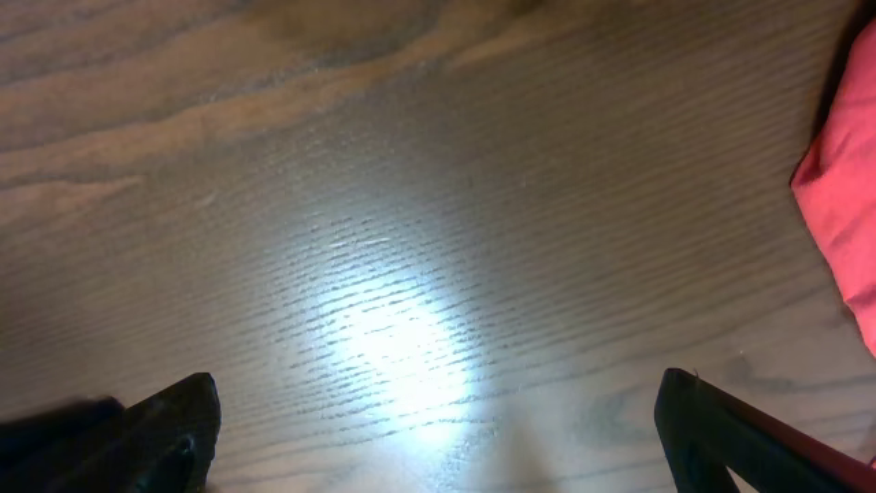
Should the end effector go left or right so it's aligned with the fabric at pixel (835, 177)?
right
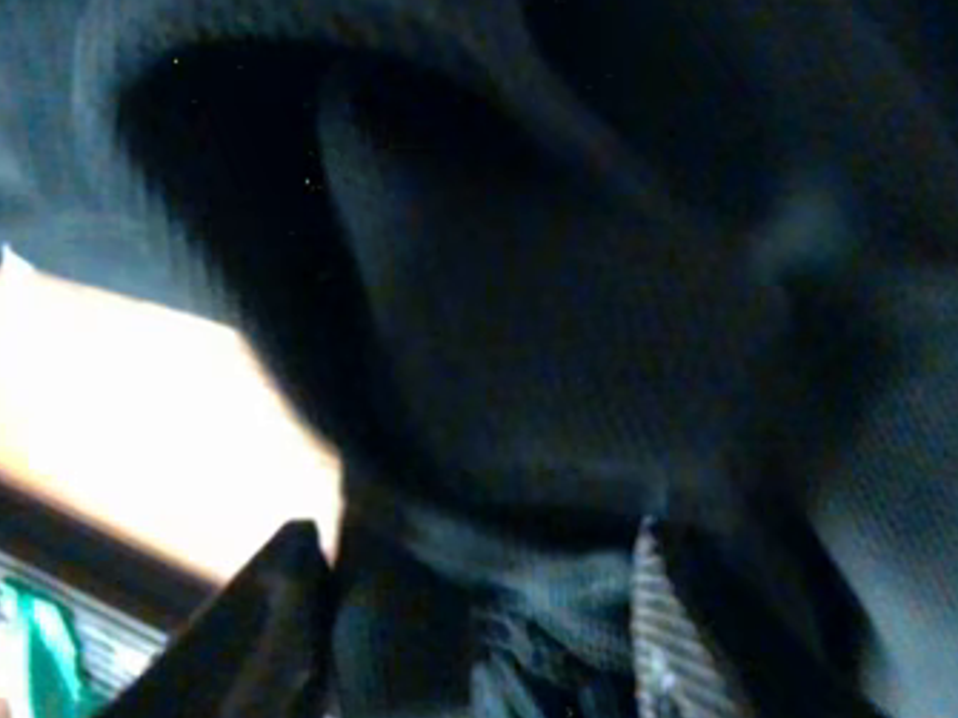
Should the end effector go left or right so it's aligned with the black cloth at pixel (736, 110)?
right
